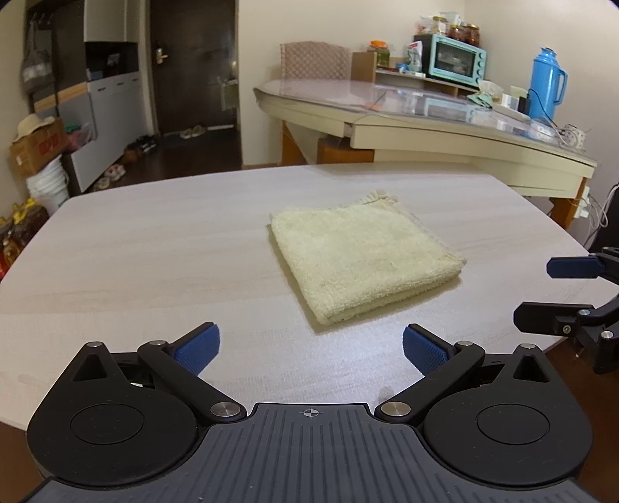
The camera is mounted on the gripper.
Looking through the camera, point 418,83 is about 159.2 centimetres away.
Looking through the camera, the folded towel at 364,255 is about 23.5 centimetres away.
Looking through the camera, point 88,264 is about 24.3 centimetres away.
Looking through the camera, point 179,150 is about 246.9 centimetres away.
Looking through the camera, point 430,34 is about 128.4 centimetres away.
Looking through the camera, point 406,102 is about 56.2 centimetres away.
